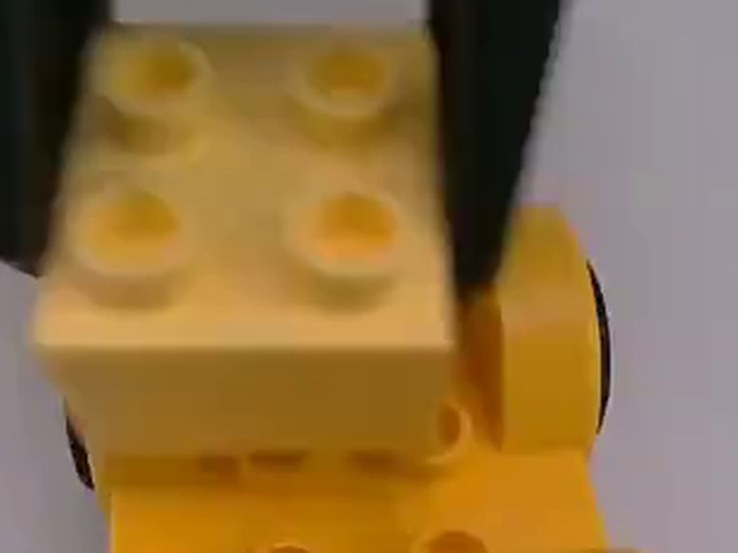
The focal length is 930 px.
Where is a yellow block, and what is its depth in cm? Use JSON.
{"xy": [244, 296], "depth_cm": 7.4}
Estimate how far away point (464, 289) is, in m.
0.081
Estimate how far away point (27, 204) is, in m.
0.072
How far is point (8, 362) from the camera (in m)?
0.124
